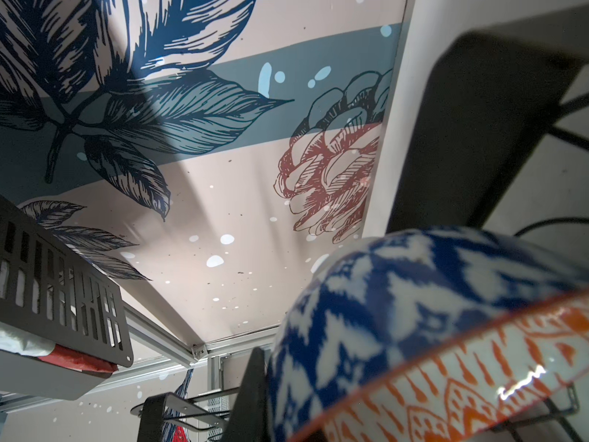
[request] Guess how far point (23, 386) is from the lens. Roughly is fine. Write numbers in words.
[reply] Eight inches
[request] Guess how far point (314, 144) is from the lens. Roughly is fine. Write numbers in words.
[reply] Twelve inches
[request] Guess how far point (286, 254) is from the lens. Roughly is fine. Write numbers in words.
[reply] Eighteen inches
